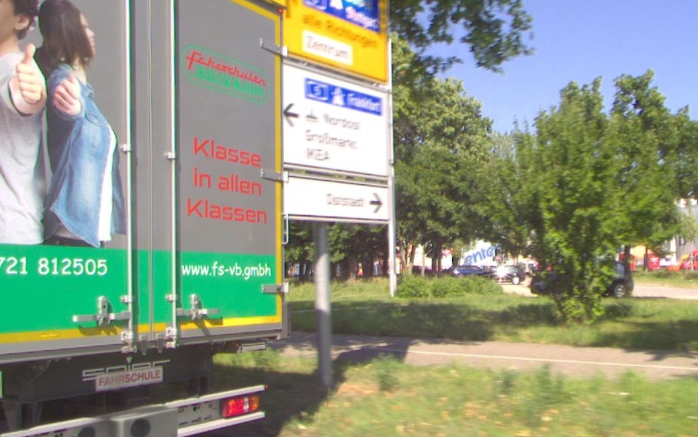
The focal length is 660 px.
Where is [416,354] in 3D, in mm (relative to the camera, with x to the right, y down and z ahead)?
(1221, 2336, 11610)

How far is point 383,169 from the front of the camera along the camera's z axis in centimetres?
874

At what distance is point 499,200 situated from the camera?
560 inches

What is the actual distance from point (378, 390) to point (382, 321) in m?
8.69

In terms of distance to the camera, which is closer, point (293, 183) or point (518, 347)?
point (293, 183)

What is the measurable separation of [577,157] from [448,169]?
1120 inches

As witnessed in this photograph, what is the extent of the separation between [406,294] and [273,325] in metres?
20.9

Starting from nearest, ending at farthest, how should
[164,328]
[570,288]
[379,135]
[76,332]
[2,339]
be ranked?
[2,339] < [76,332] < [164,328] < [379,135] < [570,288]

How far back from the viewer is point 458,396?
22.7 ft

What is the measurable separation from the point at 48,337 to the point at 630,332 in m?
12.2

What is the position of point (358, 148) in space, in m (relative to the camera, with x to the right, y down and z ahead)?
(0.15, -0.83, 8.46)

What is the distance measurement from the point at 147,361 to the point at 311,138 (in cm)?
395

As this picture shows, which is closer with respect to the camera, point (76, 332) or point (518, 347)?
point (76, 332)

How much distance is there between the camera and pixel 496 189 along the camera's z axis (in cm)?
1512

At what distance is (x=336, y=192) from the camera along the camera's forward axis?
813 cm

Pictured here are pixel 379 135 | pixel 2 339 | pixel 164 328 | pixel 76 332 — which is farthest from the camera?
pixel 379 135

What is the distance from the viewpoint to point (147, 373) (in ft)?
15.1

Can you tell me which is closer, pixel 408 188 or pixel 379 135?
pixel 379 135

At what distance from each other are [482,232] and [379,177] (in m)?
6.02

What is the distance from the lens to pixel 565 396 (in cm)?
668

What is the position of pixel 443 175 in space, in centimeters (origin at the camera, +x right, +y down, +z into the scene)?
(598, -257, 4086)

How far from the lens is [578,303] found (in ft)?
46.1

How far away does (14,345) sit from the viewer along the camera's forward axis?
367 centimetres
